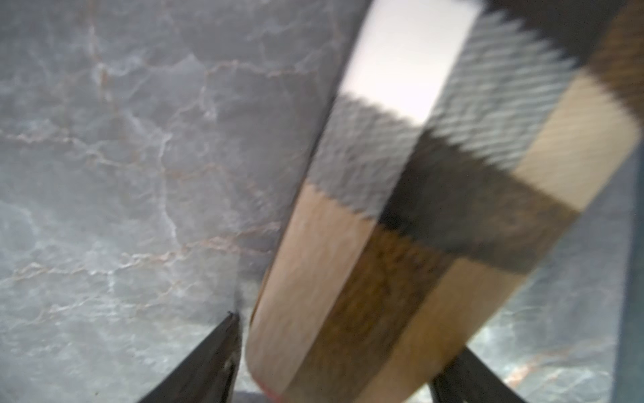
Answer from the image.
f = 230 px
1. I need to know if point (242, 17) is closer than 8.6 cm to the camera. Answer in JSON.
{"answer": true}
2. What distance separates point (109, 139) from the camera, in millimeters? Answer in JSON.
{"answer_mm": 76}
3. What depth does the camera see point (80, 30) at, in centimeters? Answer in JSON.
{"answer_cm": 6.7}
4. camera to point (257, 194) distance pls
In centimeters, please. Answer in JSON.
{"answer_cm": 8.0}
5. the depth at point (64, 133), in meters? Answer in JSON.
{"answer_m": 0.076}
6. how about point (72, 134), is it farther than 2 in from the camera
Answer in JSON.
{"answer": true}
